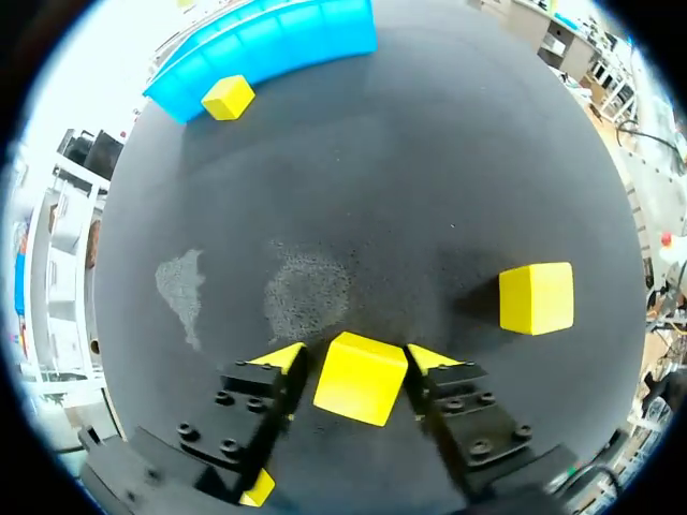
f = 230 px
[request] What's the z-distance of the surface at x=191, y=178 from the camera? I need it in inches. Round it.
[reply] Around 6 in
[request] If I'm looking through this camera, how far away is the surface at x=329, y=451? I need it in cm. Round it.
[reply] Around 10 cm
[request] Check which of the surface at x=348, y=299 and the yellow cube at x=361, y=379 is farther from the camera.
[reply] The surface at x=348, y=299
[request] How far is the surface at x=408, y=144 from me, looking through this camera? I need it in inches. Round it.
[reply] Around 5 in
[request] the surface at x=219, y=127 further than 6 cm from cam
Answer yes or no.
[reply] Yes
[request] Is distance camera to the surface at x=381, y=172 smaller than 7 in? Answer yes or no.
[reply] Yes
